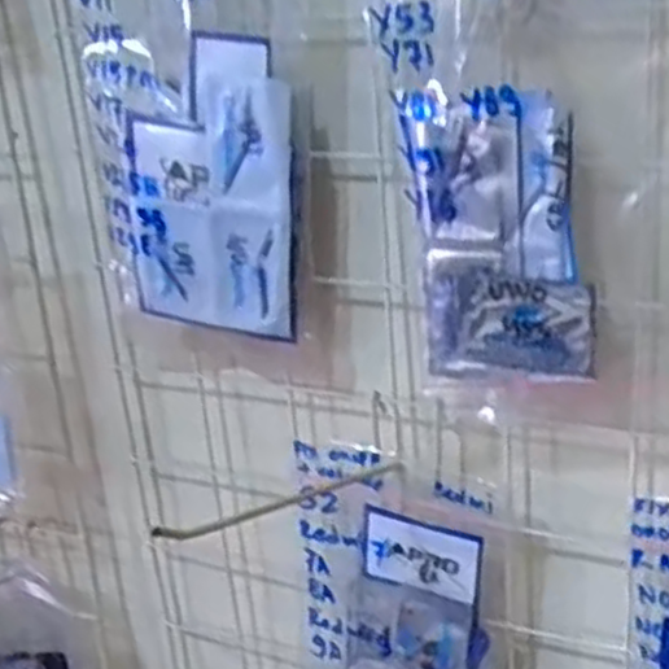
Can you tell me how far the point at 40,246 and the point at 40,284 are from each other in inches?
0.85

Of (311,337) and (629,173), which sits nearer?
(629,173)

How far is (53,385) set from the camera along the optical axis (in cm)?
59.9

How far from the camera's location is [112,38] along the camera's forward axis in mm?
482

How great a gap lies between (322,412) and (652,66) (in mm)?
240

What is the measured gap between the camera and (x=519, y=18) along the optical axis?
1.295 ft

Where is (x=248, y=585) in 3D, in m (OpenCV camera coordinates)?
(-0.051, 0.150, 0.574)

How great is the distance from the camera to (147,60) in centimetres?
47.1

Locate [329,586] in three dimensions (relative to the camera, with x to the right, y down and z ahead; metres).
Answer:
(-0.003, 0.135, 0.513)

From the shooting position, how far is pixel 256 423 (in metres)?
0.541

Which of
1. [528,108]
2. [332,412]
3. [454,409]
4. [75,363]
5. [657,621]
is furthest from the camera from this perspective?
[75,363]

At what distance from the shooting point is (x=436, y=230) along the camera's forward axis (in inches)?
16.47

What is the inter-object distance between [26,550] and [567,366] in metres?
0.390

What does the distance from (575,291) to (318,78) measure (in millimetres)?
151

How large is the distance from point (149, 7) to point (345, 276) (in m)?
0.152

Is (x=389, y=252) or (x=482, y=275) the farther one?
(x=389, y=252)

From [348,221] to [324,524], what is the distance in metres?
0.157

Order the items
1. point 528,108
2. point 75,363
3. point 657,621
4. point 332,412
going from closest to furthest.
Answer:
1. point 528,108
2. point 657,621
3. point 332,412
4. point 75,363

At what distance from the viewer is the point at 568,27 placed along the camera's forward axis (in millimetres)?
391

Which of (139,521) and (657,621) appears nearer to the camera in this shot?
(657,621)

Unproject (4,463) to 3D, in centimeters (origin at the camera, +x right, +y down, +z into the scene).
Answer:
(-19.1, 7.5, 57.2)

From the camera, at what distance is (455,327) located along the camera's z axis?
42.3cm

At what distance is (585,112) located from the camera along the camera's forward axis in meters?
0.394
